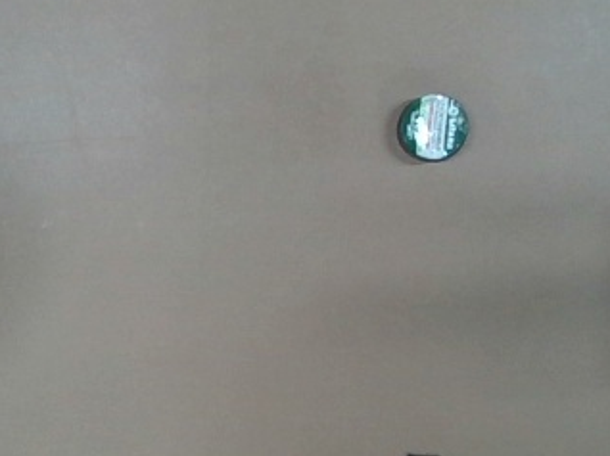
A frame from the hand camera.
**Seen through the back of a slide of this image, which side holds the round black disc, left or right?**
left

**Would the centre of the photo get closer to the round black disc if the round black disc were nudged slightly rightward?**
no

